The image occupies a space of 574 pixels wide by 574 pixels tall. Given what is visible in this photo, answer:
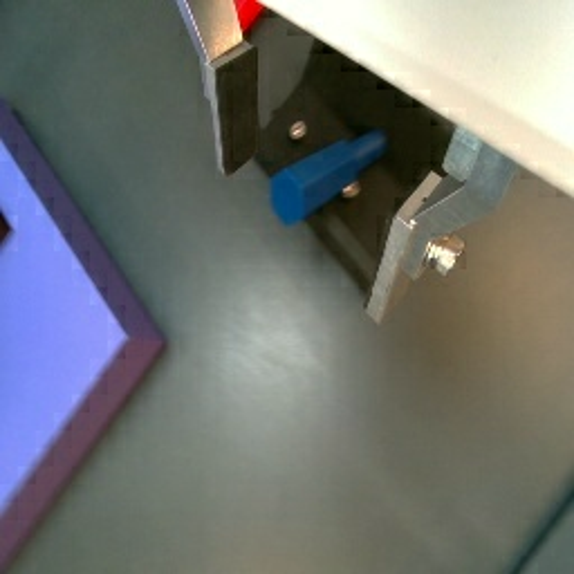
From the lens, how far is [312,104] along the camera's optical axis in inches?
10.20

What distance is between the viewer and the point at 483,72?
0.06m

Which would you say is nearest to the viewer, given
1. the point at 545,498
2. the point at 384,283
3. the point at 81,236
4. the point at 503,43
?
the point at 503,43

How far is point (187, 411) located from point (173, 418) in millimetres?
11

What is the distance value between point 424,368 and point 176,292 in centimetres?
18.2

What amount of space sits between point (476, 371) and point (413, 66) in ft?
0.65

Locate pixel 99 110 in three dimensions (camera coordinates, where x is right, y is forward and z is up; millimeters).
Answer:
(-153, 295, 114)

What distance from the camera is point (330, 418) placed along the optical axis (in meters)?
0.24

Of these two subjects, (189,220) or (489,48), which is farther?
(189,220)

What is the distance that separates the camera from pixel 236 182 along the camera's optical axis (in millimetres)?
269

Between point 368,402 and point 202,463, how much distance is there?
0.12m

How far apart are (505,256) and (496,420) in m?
0.08

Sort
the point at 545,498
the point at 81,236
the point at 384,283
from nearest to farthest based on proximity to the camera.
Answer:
the point at 384,283 < the point at 545,498 < the point at 81,236

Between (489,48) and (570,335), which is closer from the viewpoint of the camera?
(489,48)

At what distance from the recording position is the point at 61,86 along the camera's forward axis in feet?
1.00

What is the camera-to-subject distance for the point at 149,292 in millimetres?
269

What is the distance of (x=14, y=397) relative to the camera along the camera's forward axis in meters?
0.21

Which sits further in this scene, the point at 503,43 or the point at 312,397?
the point at 312,397

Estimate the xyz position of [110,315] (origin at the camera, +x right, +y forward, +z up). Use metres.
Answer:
(-0.103, 0.212, -0.012)

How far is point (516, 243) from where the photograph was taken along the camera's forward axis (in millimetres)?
233

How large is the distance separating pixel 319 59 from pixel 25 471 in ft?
0.91

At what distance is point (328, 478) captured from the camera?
23.3 cm

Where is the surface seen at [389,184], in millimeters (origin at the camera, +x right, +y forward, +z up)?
(76, 243, 55)
